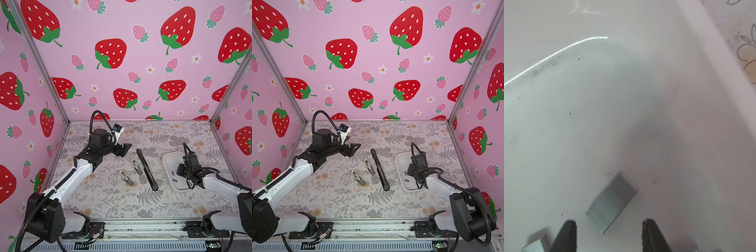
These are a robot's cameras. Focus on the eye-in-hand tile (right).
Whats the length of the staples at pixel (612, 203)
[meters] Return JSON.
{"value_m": 0.027}
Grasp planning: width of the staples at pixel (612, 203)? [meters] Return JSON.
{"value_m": 0.014}
